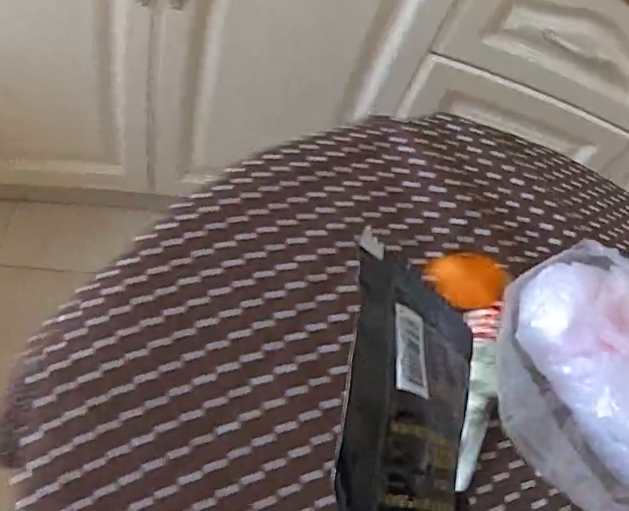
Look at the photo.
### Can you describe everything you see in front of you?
I see a rounded, dark brown surface patterned with pale dashes. On it are a black packet with a white barcode label, a round orange object, a pale item with red markings and a translucent plastic bag with something whitish inside. Behind it are cream panelled cabinets and a light tiled floor.

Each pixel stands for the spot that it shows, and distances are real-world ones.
### What's the spatial distance between the spot at (379, 68) and the spot at (254, 262)?
Somewhere around 24.3 inches.

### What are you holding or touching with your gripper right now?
My gripper isn't visible in this view, and nothing appears to be held.

### I'd like to know the distance between the brown patterned table at (192, 407) and the black snack wrapper at (406, 441).
approx 5.5 inches

### what is distance of the spot at (218, 337) to the camera
It's about 9.2 inches away.

### Need to know the nearer one: the black snack wrapper at (406, 441) or the brown patterned table at (192, 407).
The black snack wrapper is nearer the lens.

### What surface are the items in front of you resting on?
A rounded brown table surface with pale dashes

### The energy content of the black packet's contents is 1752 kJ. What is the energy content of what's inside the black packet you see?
The energy content of the black packet's contents is 1752 kJ.

